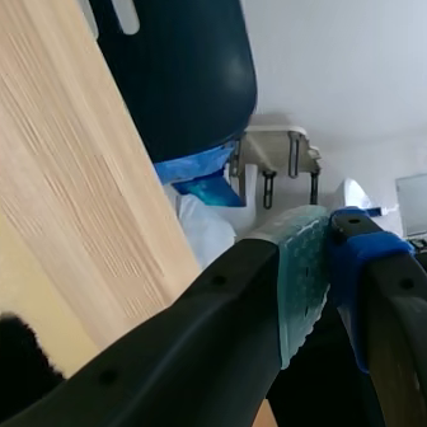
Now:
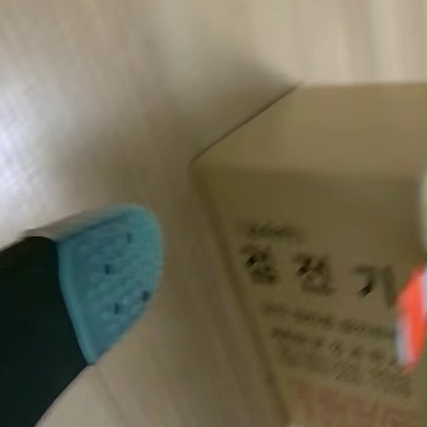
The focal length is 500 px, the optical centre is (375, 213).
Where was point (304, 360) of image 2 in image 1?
out of view
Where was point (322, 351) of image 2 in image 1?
out of view
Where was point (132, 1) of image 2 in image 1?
out of view
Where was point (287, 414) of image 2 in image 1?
out of view
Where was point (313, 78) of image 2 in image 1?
out of view
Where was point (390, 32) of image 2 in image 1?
out of view
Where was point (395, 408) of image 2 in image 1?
out of view
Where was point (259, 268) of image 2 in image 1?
out of view
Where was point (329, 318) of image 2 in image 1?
out of view
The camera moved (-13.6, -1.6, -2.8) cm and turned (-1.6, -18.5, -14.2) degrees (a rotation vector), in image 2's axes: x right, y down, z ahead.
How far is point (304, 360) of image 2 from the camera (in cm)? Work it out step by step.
In image 1: out of view, so can't triangulate
Depth by eye ~ 24.8 cm
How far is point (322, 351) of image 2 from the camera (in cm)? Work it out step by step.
In image 1: out of view, so can't triangulate
Depth by eye ~ 23.8 cm
